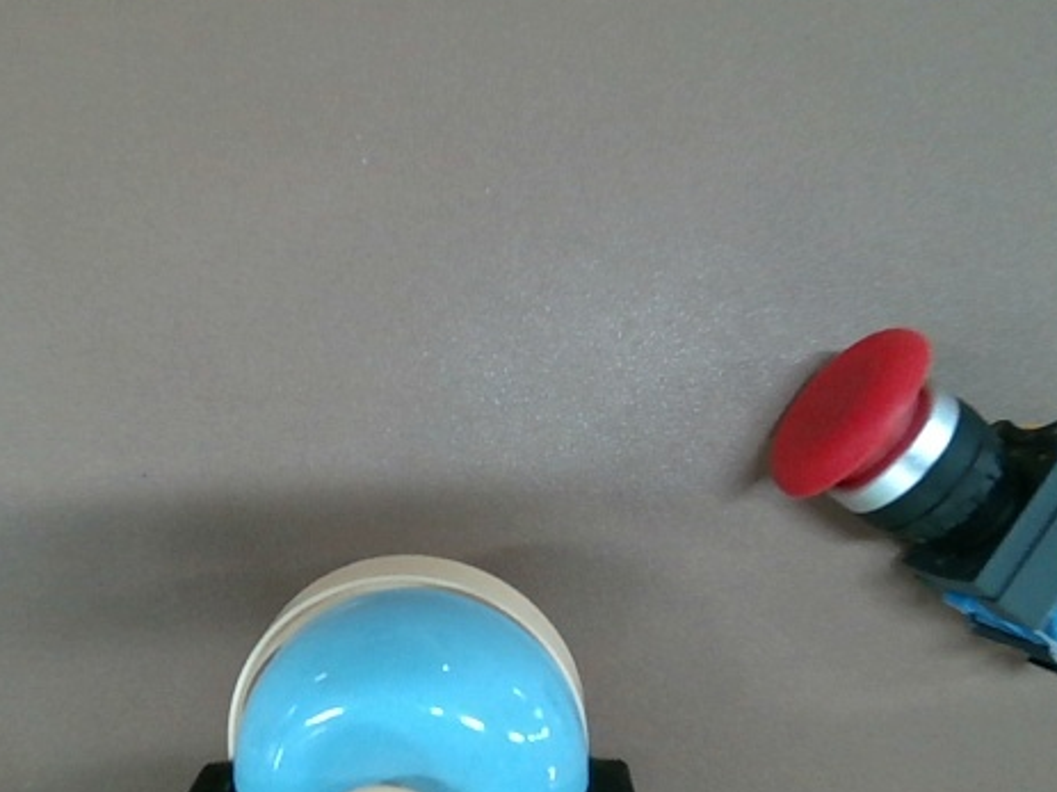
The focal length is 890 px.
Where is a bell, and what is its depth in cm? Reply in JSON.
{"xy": [412, 731], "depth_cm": 12.2}
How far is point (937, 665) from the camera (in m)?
0.186
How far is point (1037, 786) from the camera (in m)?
0.187
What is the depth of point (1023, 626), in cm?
15.7
